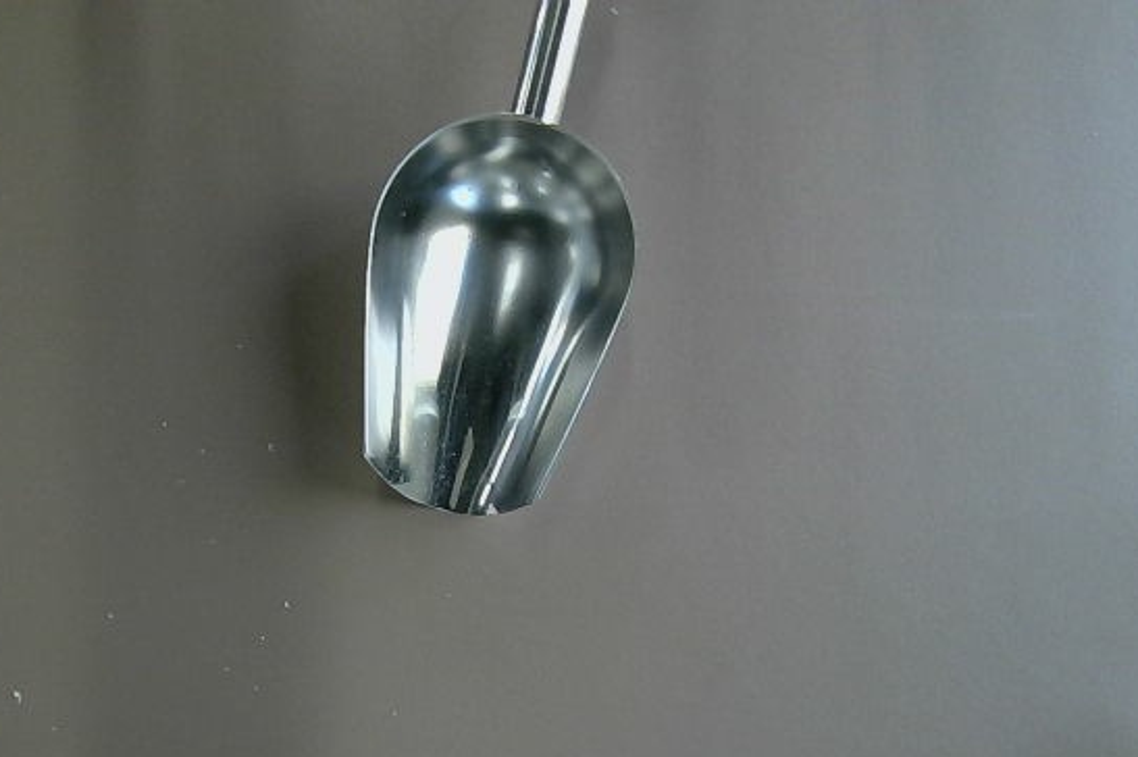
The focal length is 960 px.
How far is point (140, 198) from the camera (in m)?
0.387
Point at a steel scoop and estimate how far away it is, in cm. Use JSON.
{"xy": [504, 238], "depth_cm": 36.5}
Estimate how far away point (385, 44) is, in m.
0.389
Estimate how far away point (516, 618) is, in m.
0.383
